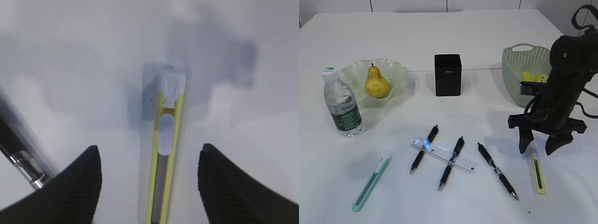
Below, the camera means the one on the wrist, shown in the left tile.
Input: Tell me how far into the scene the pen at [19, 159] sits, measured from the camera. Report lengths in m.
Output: 0.152m, roughly.
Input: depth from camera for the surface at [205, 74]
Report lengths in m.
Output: It's roughly 0.134m from the lens.
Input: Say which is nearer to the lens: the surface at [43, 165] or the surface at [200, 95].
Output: The surface at [200, 95] is nearer.
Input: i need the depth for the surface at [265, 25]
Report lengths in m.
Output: Close to 0.123m.
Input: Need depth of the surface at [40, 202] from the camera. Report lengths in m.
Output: I'd estimate 0.070m.
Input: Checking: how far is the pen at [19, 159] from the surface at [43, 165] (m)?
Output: Just about 0.019m.
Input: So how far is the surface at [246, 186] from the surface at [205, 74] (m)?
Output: roughly 0.072m
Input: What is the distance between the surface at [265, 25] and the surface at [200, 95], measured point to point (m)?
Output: They're about 0.051m apart.
